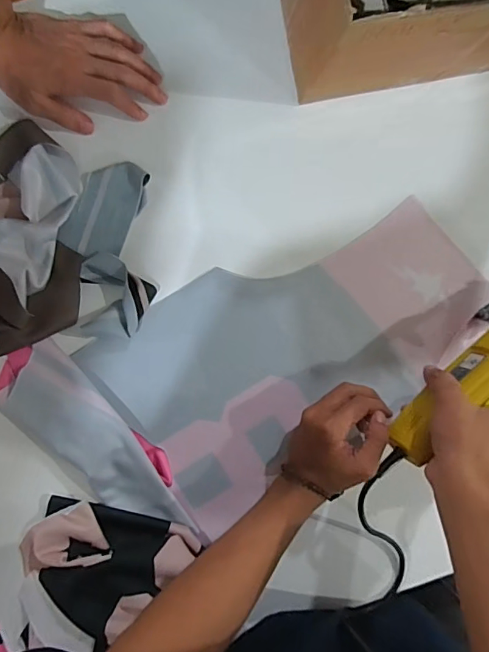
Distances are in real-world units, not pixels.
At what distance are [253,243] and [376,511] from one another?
341mm

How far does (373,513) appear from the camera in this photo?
22.20 inches

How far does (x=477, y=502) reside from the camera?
0.400 m

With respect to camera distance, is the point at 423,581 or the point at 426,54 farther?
the point at 423,581

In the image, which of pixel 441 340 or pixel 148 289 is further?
pixel 441 340

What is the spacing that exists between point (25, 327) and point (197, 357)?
192 millimetres

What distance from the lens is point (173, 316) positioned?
510 millimetres

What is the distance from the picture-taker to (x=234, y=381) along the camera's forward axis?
0.530m

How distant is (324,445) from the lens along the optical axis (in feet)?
1.548

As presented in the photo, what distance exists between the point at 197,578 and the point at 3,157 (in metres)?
0.470

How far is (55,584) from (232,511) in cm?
21.6

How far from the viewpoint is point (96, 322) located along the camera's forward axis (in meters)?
0.500

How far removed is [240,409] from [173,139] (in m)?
0.312

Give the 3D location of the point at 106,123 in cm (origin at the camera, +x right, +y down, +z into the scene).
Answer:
(-15.3, -22.0, 48.5)

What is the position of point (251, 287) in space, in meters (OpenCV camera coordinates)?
(0.004, -0.043, 0.519)

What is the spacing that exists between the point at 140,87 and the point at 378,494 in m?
0.529

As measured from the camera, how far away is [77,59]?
455 millimetres

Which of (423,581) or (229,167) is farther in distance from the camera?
(423,581)

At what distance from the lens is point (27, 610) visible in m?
0.504

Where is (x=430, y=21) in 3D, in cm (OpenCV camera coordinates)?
(14.8, -24.9, 40.0)

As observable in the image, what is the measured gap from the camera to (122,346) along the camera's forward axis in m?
0.503
